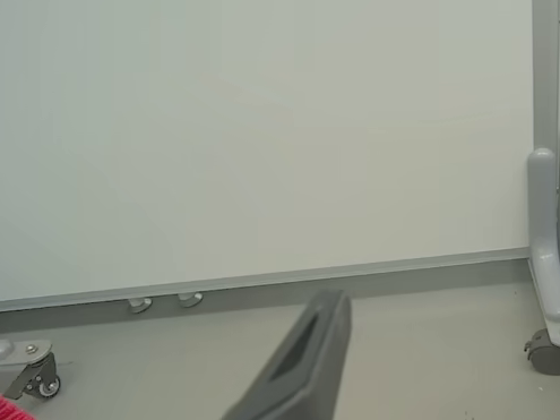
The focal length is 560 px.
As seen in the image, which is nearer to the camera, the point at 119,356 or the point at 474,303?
the point at 474,303

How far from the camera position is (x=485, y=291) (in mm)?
821

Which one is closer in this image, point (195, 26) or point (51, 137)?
point (195, 26)

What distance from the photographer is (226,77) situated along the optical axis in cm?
75.0

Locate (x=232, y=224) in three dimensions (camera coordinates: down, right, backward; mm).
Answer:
(23, -65, -859)

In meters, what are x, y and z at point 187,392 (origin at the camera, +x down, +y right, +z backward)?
(0.259, -0.128, -0.827)

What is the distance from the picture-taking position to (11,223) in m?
0.935

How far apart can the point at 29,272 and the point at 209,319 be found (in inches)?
10.85

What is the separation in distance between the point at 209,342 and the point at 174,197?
232 mm

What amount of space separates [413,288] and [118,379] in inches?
18.22

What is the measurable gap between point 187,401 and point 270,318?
180 mm

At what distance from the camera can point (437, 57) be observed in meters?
0.675

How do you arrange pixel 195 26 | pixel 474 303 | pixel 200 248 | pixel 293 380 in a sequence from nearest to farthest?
pixel 293 380 < pixel 195 26 < pixel 474 303 < pixel 200 248

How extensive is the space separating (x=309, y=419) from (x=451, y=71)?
0.662 metres

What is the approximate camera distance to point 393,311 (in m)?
0.844

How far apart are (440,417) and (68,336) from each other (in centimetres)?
65.7

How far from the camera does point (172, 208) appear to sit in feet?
2.840

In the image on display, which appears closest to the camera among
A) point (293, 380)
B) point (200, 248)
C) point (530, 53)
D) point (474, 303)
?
point (293, 380)

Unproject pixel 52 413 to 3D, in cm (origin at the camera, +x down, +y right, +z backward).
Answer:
(29.1, -31.4, -86.9)

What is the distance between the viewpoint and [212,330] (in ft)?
3.081

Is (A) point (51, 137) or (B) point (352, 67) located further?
(A) point (51, 137)

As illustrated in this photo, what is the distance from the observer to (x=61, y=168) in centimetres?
86.7

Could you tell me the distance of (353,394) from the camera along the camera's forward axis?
720 mm
